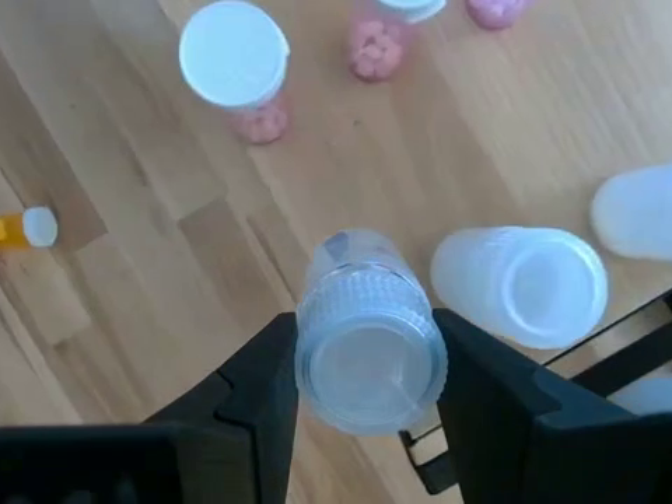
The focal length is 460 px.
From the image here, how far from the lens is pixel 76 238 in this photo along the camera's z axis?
1.026 ft

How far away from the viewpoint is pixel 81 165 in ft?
1.020

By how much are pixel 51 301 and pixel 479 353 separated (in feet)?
1.066

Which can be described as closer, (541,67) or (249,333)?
(541,67)

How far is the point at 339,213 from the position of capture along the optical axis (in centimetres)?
17.5

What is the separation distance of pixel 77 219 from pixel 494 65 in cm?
28.3

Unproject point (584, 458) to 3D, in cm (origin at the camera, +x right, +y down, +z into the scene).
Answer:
(2.8, 2.3, 5.1)

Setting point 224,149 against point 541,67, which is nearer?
point 541,67

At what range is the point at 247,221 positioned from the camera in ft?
1.050

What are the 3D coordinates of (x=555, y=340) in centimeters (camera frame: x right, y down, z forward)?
(5.6, 2.3, 11.8)

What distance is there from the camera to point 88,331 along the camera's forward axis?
0.316m

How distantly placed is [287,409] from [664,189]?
5.42 inches

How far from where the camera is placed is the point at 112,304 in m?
0.316

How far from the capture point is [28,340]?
313 mm

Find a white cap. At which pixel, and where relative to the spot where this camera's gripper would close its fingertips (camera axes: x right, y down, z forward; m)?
(366, 343), offset (-0.002, -0.001, -0.024)

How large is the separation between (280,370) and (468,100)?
13.9cm

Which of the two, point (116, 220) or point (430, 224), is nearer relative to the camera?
point (430, 224)

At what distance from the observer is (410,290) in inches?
3.83
